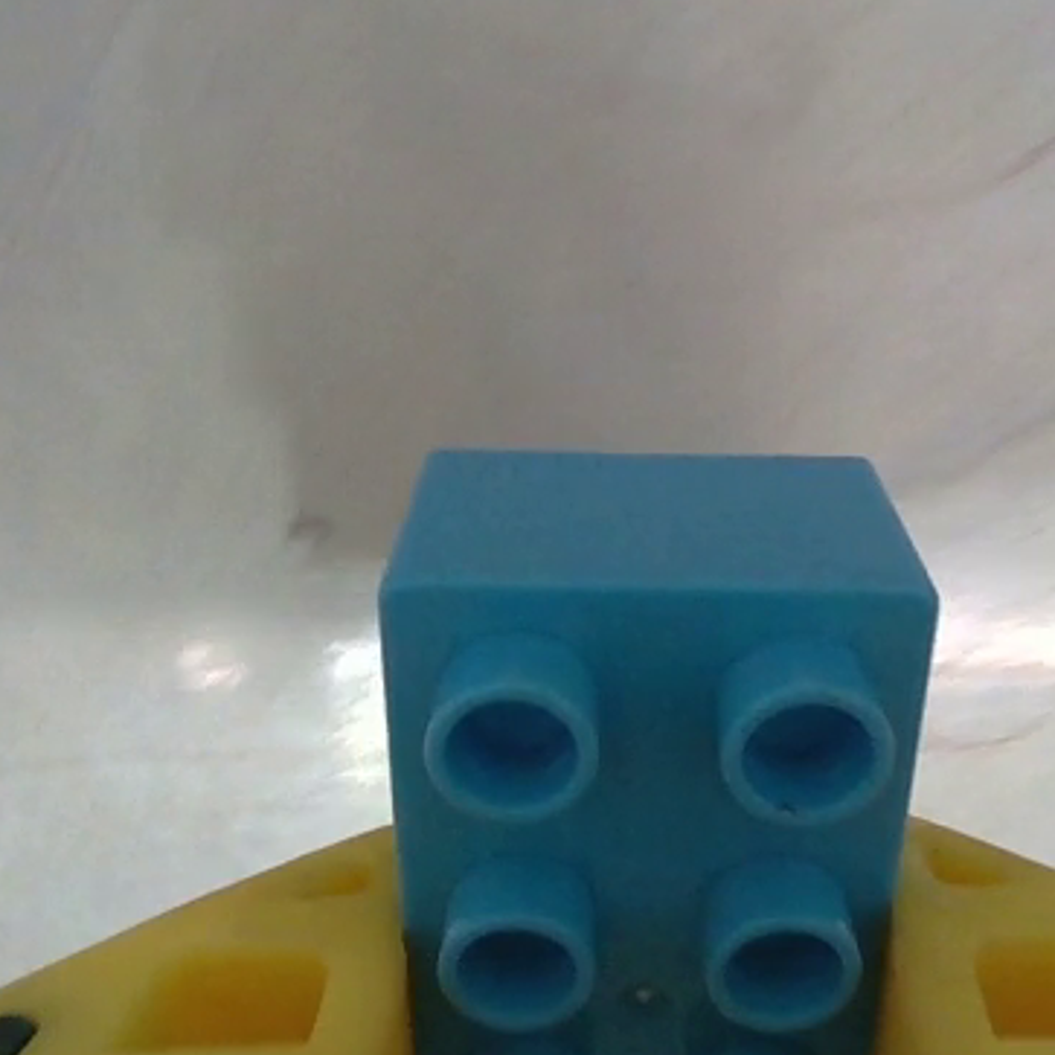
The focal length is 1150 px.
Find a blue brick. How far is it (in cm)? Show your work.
Location: (658, 658)
Opposite edges: (396, 800), (905, 800)
Span in the image = 905 - 396 = 509 px
Real span ≈ 3.0 cm
Distance from the camera = focal length × real span / span in the image = 1150 × 3.0 / 509 = 6.8 cm
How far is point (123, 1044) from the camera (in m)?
0.060
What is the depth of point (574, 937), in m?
0.066
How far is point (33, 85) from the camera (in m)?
0.105
